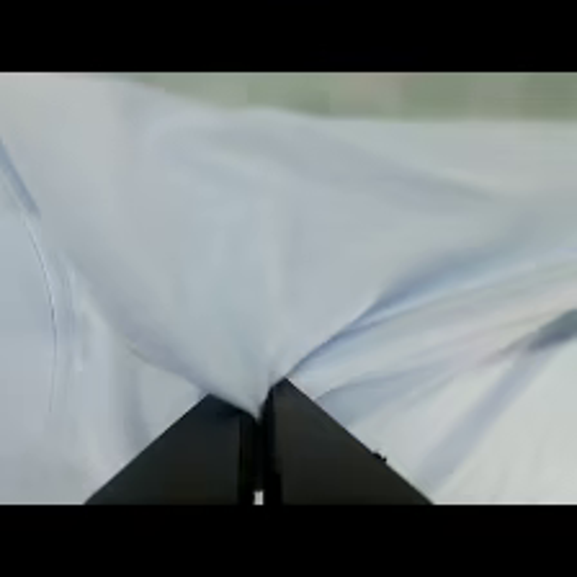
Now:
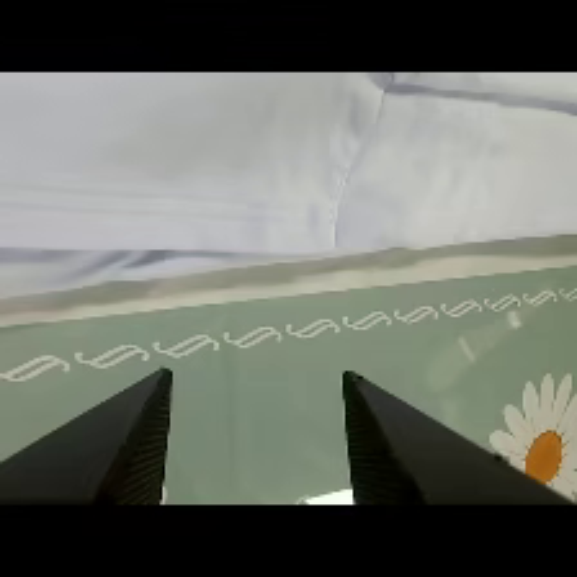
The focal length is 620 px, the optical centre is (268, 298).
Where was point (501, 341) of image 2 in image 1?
out of view
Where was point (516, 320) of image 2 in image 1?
out of view
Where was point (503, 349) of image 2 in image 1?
out of view
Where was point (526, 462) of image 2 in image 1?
out of view
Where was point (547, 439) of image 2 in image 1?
out of view
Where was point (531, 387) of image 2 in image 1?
out of view
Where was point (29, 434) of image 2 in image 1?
out of view
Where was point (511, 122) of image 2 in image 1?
out of view
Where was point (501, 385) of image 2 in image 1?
out of view
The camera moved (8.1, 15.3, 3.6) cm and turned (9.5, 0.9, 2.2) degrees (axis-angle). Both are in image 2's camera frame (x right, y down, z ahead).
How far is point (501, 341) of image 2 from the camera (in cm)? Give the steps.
In image 1: out of view, so can't triangulate
Depth by eye ≈ 39.1 cm
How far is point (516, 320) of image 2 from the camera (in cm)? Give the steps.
In image 1: out of view, so can't triangulate
Depth by eye ≈ 39.5 cm
